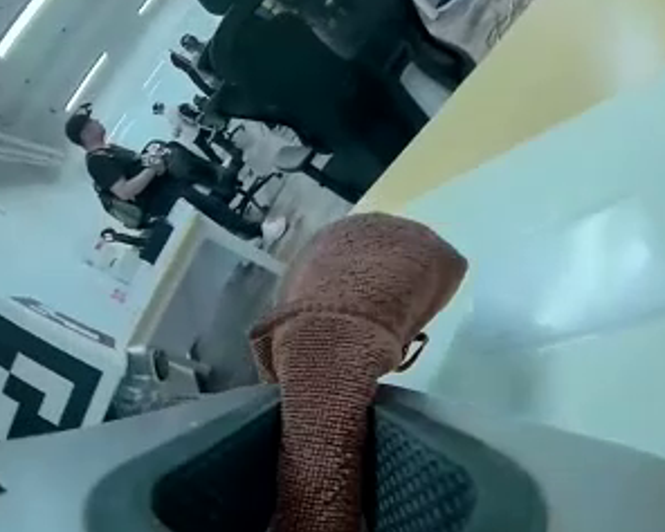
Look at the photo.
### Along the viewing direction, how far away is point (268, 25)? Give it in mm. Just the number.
518

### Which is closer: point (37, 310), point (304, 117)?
point (37, 310)

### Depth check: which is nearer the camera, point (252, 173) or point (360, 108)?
point (360, 108)

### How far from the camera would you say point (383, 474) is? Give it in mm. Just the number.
89

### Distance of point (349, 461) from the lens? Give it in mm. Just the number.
89

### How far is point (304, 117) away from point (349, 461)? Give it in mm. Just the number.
706

